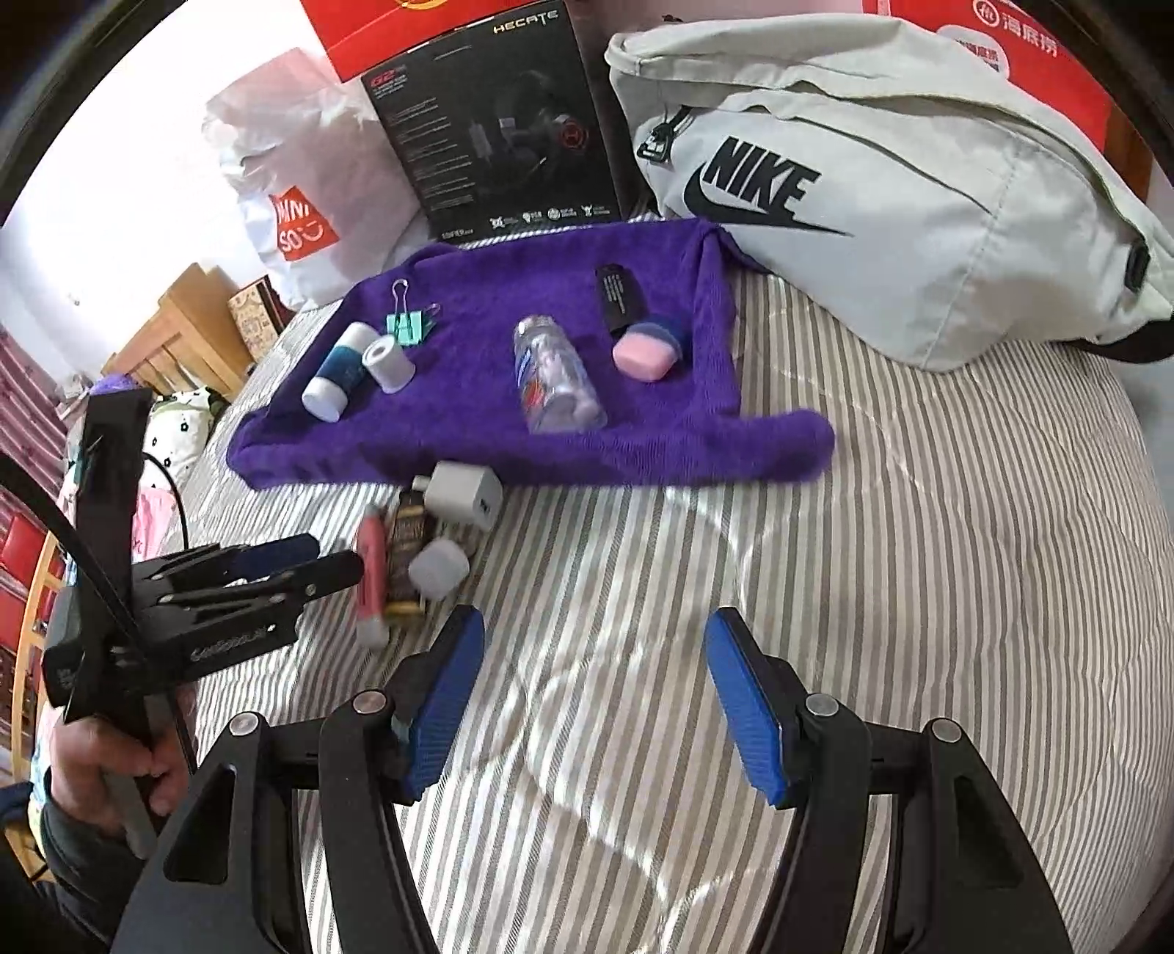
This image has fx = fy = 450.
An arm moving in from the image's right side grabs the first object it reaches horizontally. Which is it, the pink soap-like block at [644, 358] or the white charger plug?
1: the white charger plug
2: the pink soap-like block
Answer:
2: the pink soap-like block
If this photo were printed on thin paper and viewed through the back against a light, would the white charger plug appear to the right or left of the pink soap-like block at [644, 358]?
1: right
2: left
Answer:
1: right
